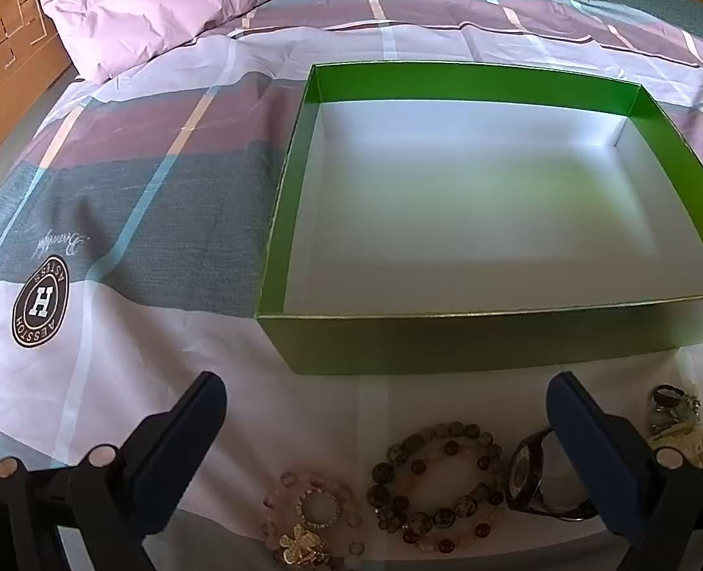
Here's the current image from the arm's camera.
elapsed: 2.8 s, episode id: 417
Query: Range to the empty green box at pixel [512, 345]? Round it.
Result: 18 centimetres.
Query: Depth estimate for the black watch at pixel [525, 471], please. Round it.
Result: 15 centimetres.
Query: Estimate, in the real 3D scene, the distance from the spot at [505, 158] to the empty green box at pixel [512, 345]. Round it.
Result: 19 centimetres.
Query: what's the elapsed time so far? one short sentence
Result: The elapsed time is 2.8 s.
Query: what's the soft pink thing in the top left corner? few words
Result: looks like a pillow
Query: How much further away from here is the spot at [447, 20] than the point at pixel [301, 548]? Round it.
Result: 30 centimetres.
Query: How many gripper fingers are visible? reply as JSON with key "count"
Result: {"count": 2}
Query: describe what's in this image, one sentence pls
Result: A gripper is held over a bed with a striped sheet, where an open green box with a white interior sits behind some bead bracelets, a black watch and other small jewelry.
